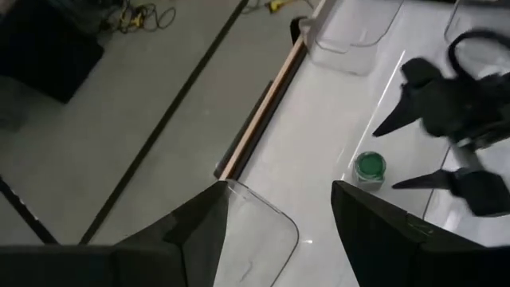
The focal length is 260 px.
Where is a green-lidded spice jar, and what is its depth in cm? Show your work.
Pixel: (369, 170)
Endpoints: (353, 171), (384, 171)
Apparent size = 384 - 353 = 31 px
Real size: about 4.5 cm
Distance from the camera = focal length * real size / apparent size = 260 * 4.5 / 31 = 37.7 cm
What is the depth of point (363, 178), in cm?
39.8
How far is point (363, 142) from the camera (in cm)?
51.3
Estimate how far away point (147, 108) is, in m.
1.877
